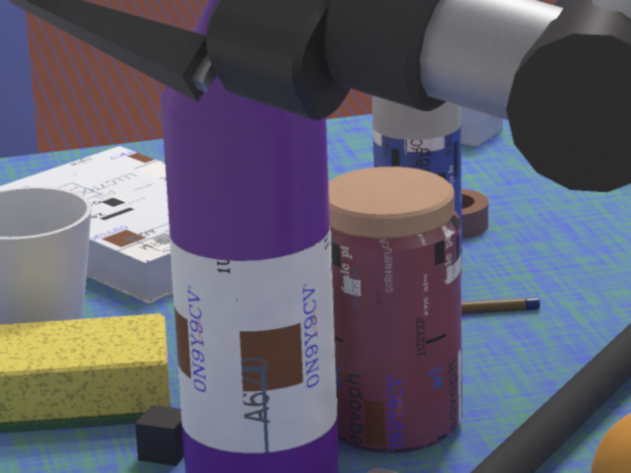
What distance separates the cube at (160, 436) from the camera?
From the lens, the cube at (160, 436) is about 4.2 ft away.

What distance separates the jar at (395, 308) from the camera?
From the lens, the jar at (395, 308) is about 4.1 ft away.

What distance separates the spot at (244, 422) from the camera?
From the lens, the spot at (244, 422) is about 4.0 ft away.

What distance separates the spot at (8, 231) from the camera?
From the lens, the spot at (8, 231) is about 4.8 ft away.

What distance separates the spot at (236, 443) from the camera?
From the lens, the spot at (236, 443) is about 4.0 ft away.

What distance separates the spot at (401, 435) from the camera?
From the lens, the spot at (401, 435) is about 4.2 ft away.

